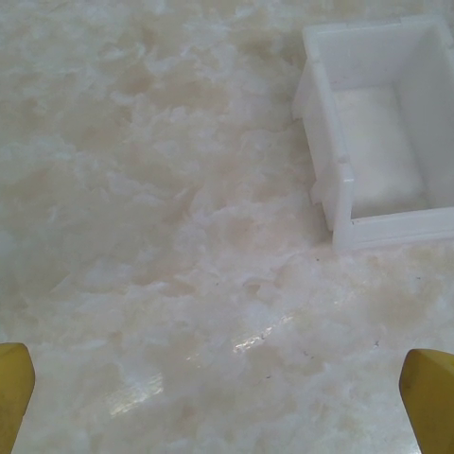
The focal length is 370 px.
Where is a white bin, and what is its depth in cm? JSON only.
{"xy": [406, 155], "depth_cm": 35.5}
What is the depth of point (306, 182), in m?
0.349
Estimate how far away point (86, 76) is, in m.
0.386
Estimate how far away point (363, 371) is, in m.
0.299
